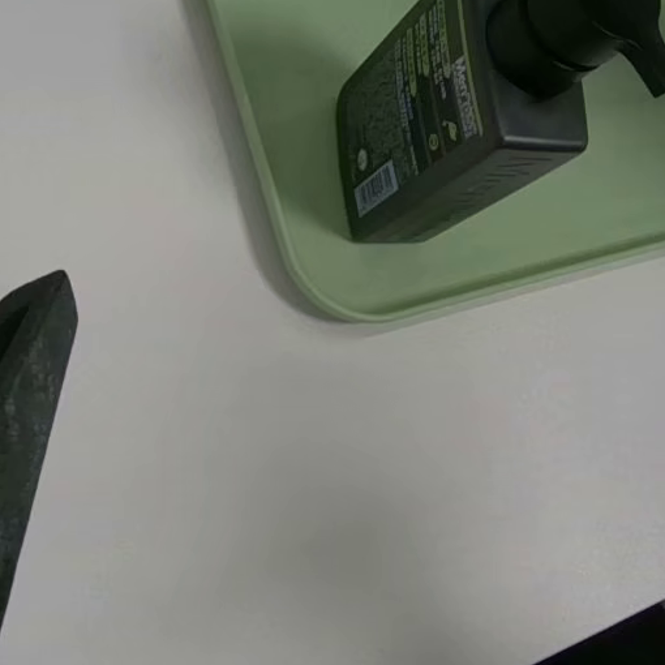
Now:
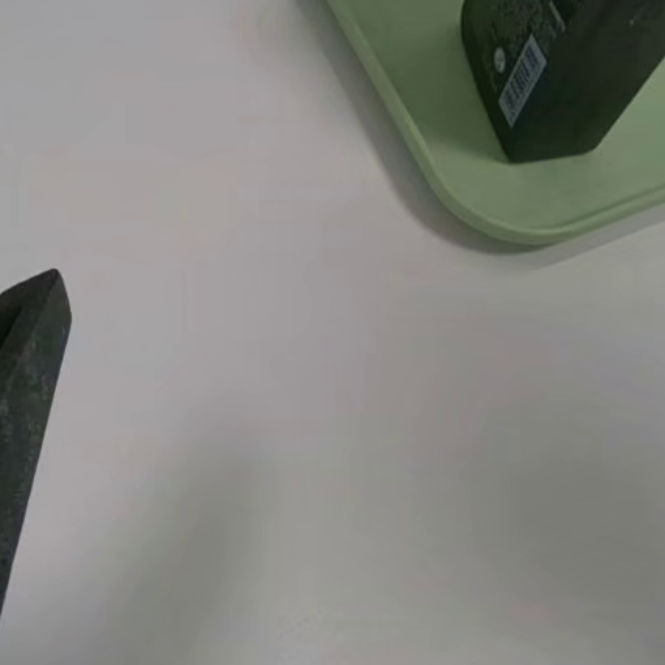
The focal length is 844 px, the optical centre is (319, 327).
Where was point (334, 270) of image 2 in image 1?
[185, 317]
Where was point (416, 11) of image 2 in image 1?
[301, 86]
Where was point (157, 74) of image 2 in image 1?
[49, 95]
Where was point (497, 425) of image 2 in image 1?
[297, 472]
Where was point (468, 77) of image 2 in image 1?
[334, 153]
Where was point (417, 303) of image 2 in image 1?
[251, 357]
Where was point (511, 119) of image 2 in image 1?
[361, 211]
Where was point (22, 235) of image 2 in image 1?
out of view
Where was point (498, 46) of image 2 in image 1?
[363, 148]
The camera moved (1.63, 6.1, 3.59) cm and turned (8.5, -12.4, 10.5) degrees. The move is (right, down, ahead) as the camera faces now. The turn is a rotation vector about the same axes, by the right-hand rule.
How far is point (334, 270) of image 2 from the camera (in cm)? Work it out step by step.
In image 1: (185, 317)
Lens distortion: small
Without the rotation = (185, 317) rotated by (-8.5, 12.4, -10.5) degrees = (380, 450)
Shift in y = 450 - 270 = 180 px
Pixels from centre = 450 - 327 = 123 px
Depth = (focal length * move down - pixels from centre * move ahead) / shift = (844 * 6.1 - 123 * 3.59) / 180 = (5148.4 - 441.57) / 180 = 4706.83 / 180 = 26.1 cm
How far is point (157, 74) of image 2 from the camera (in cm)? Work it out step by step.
In image 1: (49, 95)
Lens distortion: small
Without the rotation = (49, 95) rotated by (-8.5, 12.4, -10.5) degrees = (220, 265)
Shift in y = 265 - 74 = 191 px
Pixels from centre = 265 - 327 = -62 px
Depth = (focal length * move down - pixels from centre * move ahead) / shift = (844 * 6.1 - (-62) * 3.59) / 191 = (5148.4 - (-222.58)) / 191 = 5370.98 / 191 = 28.1 cm
